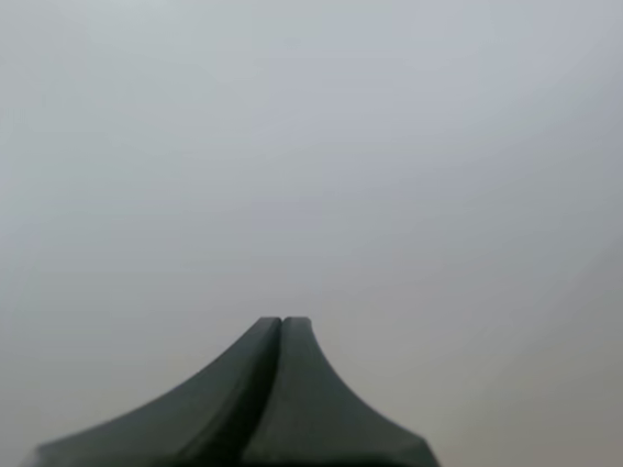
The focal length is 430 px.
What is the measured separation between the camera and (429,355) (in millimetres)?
453

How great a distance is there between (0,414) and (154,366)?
189mm

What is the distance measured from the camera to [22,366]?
50.1 centimetres

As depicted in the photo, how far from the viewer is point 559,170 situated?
44.9 centimetres

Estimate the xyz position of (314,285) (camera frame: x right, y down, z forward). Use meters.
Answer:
(0.004, 0.057, 0.471)

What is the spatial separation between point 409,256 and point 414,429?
18.4cm

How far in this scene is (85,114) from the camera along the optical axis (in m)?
0.50

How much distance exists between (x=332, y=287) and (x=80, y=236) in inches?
11.65

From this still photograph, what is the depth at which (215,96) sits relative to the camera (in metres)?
0.49

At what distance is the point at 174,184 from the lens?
49.2 cm

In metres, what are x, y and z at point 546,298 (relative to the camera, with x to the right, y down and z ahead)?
(0.251, 0.069, 0.443)

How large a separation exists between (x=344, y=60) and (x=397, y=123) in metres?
0.09

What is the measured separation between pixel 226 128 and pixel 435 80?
0.785ft

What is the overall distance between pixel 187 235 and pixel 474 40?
1.270 ft

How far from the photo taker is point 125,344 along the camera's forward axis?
490 millimetres

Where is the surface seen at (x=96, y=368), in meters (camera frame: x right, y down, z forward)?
(-0.244, 0.153, 0.492)

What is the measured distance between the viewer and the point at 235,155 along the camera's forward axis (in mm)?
485

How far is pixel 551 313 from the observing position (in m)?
0.44
